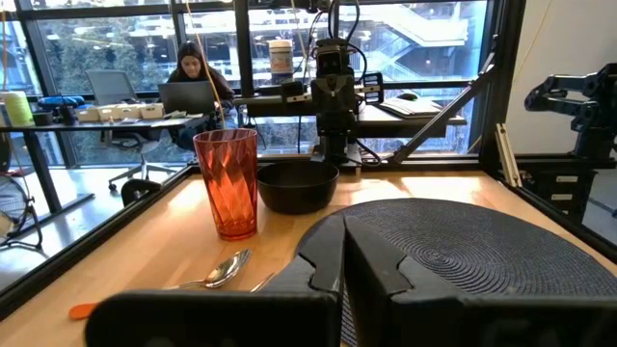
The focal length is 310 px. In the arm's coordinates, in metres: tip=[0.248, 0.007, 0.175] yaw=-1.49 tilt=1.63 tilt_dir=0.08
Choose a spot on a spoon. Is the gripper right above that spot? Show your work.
Spoon: pixel (224, 270)
Spot straight below the gripper: below the picture
Error right in the picture ≈ -0.123 m
Error up in the picture ≈ 0.237 m
Picture right, in the arm's axes = (cos(yaw), sin(yaw)) = (cos(-1.49), sin(-1.49)) = (0.081, -0.997)
Picture up, in the arm's axes = (-sin(yaw), cos(yaw)) = (0.997, 0.081)
Move = error right · picture right + error up · picture up = -0.123 · (0.081, -0.997) + 0.237 · (0.997, 0.081) = (0.226, 0.142) m
Target = tip + move = (0.248, 0.007) + (0.226, 0.142) = (0.474, 0.149) m
Distance to move = √(0.226² + 0.142²) = 0.267 m
Lined up (within 0.02 m)? 0.267 ≥ 0.02, so no
